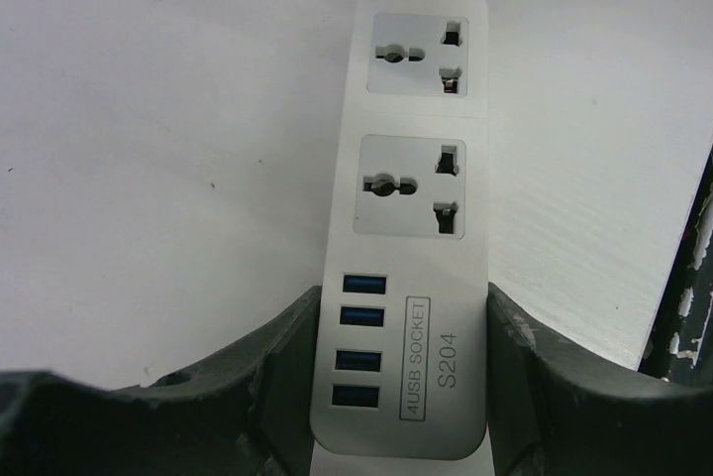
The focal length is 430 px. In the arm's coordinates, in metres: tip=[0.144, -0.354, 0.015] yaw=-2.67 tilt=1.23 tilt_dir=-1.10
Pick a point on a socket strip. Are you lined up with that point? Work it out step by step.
Socket strip: pixel (408, 228)
Going straight down, the gripper lands at: (403, 293)
Offset right in the image ≈ 0.001 m
Offset up in the image ≈ 0.014 m
Image right, in the arm's axes = (cos(yaw), sin(yaw)) = (cos(-2.67), sin(-2.67)) = (-0.891, -0.454)
Image up, in the arm's axes = (-sin(yaw), cos(yaw)) = (0.454, -0.891)
Move = offset right · image right + offset up · image up = 0.001 · (-0.891, -0.454) + 0.014 · (0.454, -0.891) = (0.005, -0.013) m
New position = tip + move = (0.144, -0.354) + (0.005, -0.013) = (0.149, -0.367) m
Length of the move = √(0.005² + (-0.013)²) = 0.014 m
Lined up (within 0.02 m)? 0.014 < 0.02, so yes
